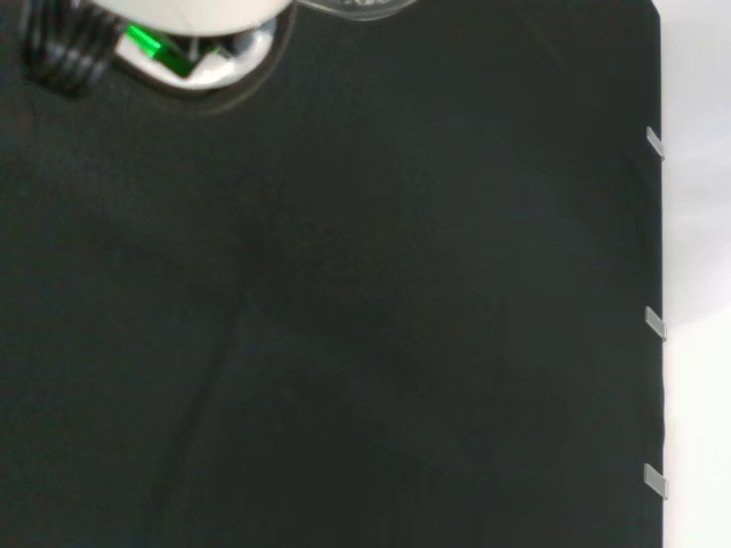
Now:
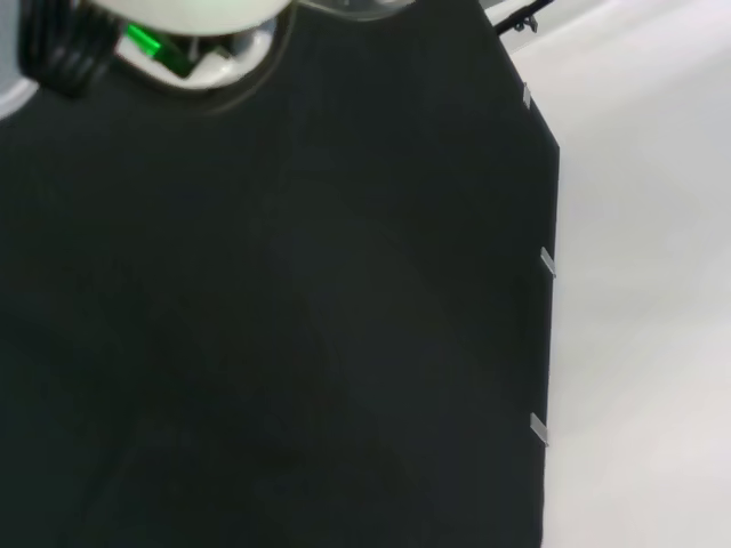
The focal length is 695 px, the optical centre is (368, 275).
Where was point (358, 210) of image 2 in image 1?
[446, 95]
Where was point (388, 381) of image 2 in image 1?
[492, 276]
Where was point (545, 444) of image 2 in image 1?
[662, 338]
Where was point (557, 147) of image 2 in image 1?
[657, 13]
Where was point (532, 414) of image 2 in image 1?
[647, 308]
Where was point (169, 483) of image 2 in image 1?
[279, 384]
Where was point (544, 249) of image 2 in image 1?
[650, 129]
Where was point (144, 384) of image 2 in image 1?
[243, 285]
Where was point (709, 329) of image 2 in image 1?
out of view
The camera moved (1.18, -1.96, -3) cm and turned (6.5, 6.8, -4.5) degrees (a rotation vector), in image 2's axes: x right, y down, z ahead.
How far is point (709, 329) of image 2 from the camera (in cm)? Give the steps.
Same point in image 1: out of view, so can't triangulate
Estimated depth ≈ 74.8 cm
